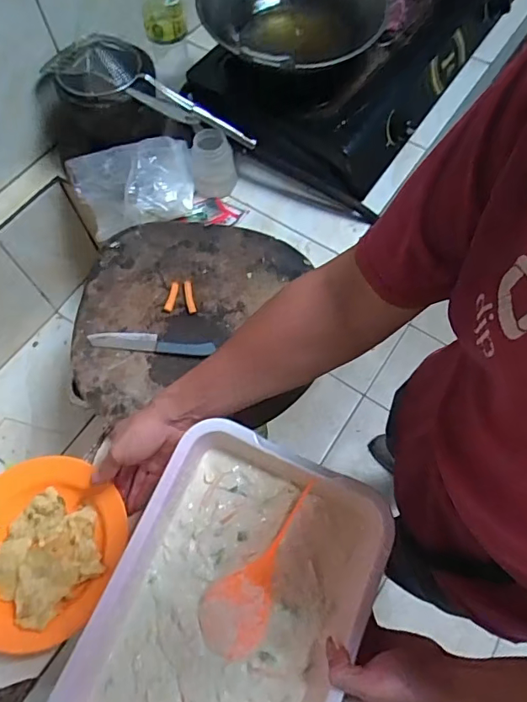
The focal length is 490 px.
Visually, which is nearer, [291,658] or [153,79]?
[291,658]

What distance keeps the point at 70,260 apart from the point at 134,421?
59.1cm

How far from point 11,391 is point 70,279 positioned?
0.261 m

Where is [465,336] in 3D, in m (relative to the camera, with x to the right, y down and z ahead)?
(0.157, -0.012, 0.382)

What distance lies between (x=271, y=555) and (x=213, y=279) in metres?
0.394

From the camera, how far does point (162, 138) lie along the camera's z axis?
0.775 m

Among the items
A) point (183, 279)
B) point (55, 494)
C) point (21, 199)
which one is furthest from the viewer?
point (21, 199)

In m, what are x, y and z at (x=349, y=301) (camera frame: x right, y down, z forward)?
(0.077, -0.044, 0.437)

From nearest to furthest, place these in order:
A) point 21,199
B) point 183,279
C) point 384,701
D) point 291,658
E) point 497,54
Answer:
1. point 384,701
2. point 291,658
3. point 183,279
4. point 21,199
5. point 497,54

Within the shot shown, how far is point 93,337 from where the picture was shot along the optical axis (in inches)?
27.51

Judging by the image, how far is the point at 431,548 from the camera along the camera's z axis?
1.882ft

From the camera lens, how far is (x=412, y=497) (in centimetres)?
59.7

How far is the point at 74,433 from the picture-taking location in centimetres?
102.3

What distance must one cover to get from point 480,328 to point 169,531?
1.258 feet

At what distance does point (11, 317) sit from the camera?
3.269ft

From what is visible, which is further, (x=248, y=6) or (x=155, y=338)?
(x=248, y=6)

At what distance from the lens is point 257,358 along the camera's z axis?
493 mm

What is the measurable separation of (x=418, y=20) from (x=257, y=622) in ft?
3.224

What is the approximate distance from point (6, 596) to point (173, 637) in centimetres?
23.6

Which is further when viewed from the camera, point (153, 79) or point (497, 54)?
point (497, 54)

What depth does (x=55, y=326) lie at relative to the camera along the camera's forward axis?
1066 millimetres

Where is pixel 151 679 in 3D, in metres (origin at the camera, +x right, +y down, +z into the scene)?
(-0.112, 0.326, 0.509)

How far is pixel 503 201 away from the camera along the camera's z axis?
0.286 m
